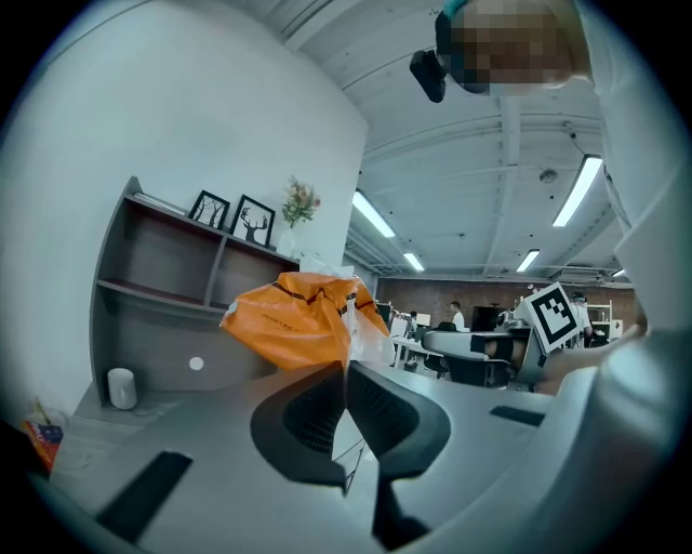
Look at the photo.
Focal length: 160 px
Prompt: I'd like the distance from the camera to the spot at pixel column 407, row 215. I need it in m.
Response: 2.73 m

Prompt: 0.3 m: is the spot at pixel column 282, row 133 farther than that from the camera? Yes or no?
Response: Yes

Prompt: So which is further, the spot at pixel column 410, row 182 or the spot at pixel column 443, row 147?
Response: The spot at pixel column 410, row 182

